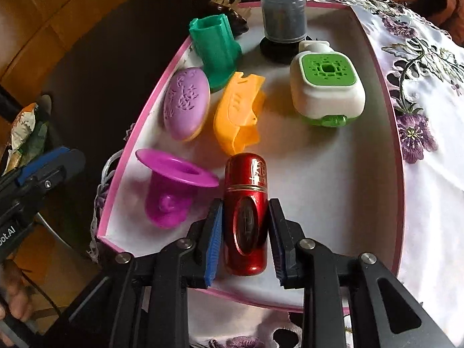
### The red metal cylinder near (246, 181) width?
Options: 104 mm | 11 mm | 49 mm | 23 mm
23 mm

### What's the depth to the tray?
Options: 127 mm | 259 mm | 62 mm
127 mm

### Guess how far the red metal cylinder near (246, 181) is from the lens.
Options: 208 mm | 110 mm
110 mm

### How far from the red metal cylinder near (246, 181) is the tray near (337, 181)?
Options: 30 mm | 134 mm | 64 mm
64 mm

